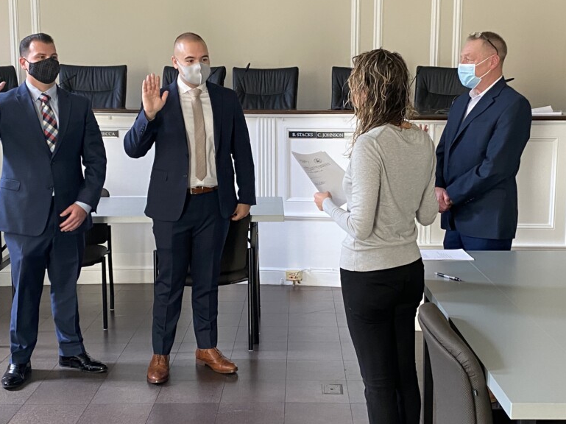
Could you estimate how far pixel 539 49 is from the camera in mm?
7611

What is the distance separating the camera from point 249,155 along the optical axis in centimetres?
393

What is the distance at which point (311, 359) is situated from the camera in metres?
4.26

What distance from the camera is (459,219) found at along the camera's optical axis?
3.73 m

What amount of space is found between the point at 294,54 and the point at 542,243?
3.38 metres

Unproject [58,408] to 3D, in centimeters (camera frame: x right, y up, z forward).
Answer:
(-105, -92, 360)

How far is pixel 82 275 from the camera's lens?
5958mm

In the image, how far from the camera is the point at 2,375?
4.02 meters

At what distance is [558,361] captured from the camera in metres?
2.09

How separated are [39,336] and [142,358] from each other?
2.63 feet

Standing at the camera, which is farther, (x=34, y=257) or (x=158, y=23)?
(x=158, y=23)

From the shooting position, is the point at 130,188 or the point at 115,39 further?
the point at 115,39

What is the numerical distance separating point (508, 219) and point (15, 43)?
5.56 metres

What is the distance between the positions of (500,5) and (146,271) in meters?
4.37

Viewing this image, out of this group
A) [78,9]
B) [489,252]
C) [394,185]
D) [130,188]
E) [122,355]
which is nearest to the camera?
[394,185]

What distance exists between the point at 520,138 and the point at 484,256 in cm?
65

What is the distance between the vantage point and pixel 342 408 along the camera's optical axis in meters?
3.57

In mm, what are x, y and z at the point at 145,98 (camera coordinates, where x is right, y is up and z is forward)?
(-639, 528, 3554)

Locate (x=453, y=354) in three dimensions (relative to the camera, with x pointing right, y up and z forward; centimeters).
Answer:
(46, -38, 203)

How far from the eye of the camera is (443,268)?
10.3ft

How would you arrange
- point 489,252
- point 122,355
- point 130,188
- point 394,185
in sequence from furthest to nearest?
point 130,188 → point 122,355 → point 489,252 → point 394,185

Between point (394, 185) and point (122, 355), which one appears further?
point (122, 355)

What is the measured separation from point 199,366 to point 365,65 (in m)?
2.27
